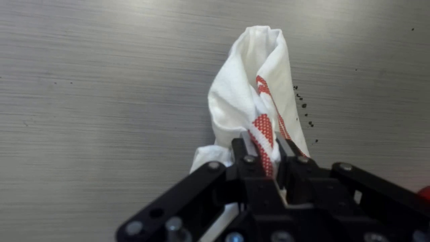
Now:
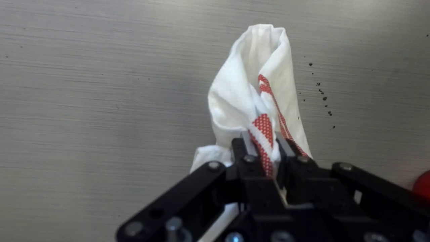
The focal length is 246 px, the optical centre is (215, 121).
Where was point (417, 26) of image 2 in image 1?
[402, 19]
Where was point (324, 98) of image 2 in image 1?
[304, 106]
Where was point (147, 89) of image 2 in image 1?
[67, 95]
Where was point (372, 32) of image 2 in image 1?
[354, 24]
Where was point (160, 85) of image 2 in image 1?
[86, 91]
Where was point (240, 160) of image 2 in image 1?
on the gripper
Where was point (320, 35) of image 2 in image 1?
[295, 26]
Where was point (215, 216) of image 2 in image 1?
on the gripper
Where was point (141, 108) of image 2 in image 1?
[58, 123]
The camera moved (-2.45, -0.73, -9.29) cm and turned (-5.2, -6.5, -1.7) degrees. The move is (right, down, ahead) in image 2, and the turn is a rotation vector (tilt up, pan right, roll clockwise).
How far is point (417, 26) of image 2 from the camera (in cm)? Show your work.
Match in image 1: (402, 19)
Lens distortion: small
Corrected for the turn = (402, 19) rotated by (5.2, 6.5, 1.7) degrees = (465, -14)
Disparity in x = 465 - 417 = 48 px
Pixels from centre = 465 - 215 = 250 px
Depth = (focal length * move right - pixels from centre * move ahead) / disparity = (246 * (-2.45) - 250 * (-9.29)) / 48 = (-602.7 - (-2322.5)) / 48 = 1719.8 / 48 = 35.8 cm
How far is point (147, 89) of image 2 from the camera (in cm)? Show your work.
Match in image 1: (67, 95)
Lens distortion: small
Corrected for the turn = (67, 95) rotated by (5.2, 6.5, 1.7) degrees = (102, 71)
Disparity in x = 102 - 147 = -45 px
Pixels from centre = 102 - 215 = -113 px
Depth = (focal length * move right - pixels from centre * move ahead) / disparity = (246 * (-2.45) - (-113) * (-9.29)) / (-45) = (-602.7 - 1049.77) / (-45) = -1652.47 / (-45) = 36.7 cm
